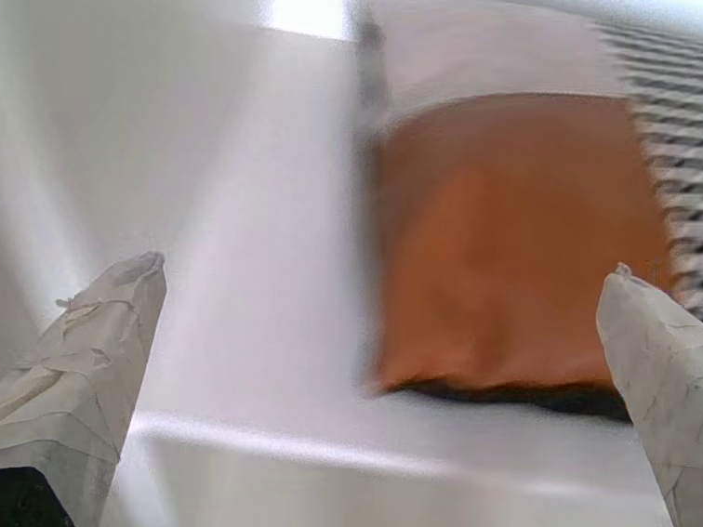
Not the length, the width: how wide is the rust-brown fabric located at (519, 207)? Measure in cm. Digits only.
17.4
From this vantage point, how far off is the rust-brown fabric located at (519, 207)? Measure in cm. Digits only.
36.3
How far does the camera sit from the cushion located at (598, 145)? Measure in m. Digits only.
0.407
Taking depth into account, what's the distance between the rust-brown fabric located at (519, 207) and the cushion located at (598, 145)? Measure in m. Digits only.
0.095
